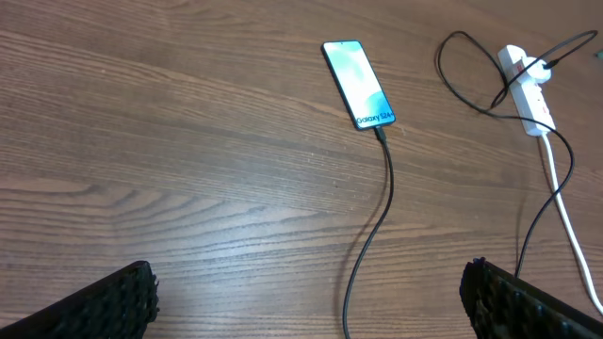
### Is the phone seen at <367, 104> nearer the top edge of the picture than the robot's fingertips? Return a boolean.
True.

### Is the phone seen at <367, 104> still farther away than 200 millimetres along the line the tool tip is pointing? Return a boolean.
True

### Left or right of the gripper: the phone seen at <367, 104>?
My answer: right.

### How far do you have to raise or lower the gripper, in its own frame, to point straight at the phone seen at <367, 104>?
Move 44 millimetres down.

